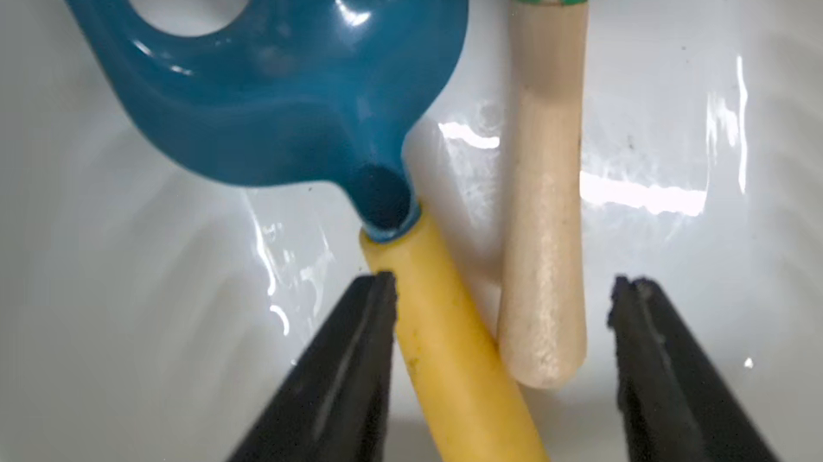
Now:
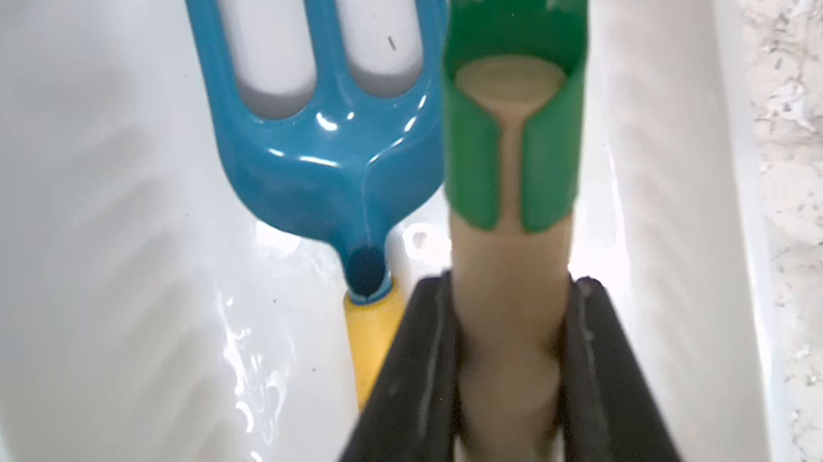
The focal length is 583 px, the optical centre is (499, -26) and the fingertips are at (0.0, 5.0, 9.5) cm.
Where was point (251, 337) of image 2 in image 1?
[283, 232]
